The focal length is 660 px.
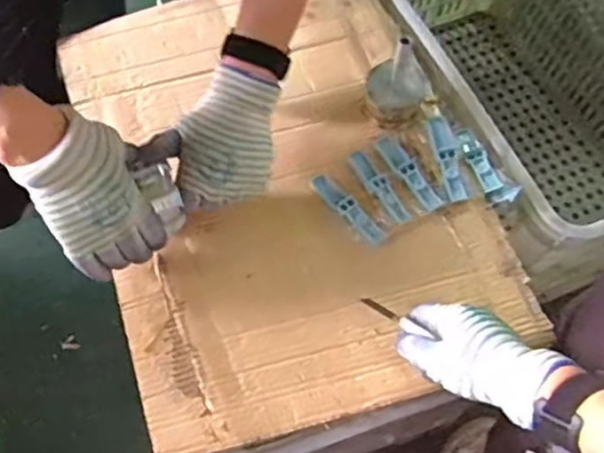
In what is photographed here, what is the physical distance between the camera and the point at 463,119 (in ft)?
2.664

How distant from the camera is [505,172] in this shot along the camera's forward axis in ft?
2.463

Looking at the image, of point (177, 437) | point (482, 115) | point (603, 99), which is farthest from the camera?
point (603, 99)

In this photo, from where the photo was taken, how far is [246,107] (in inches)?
25.68

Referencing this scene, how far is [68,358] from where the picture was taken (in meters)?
0.878

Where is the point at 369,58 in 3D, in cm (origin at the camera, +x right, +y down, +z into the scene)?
(7.0, -18.8, 80.4)

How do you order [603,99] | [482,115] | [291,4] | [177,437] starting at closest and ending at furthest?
[177,437] → [291,4] → [482,115] → [603,99]

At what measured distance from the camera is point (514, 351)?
0.556 m

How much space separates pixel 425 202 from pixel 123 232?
1.045ft

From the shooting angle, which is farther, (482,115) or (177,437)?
(482,115)

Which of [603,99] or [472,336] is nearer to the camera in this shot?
[472,336]

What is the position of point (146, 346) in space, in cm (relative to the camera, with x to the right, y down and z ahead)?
(-15.2, 11.6, 61.6)

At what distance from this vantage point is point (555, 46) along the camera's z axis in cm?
121.6

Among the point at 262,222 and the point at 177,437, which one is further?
the point at 262,222

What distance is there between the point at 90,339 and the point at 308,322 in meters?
0.391

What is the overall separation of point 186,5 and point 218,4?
0.122 ft

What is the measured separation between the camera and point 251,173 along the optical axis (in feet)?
2.082

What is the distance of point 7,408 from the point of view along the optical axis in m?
0.848

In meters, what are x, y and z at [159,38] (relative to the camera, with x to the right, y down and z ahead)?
(-0.174, -0.220, 0.797)

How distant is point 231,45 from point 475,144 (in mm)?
286

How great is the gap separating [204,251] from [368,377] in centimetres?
19.9

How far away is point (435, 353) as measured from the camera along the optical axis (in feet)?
1.899

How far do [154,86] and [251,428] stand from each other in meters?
0.400
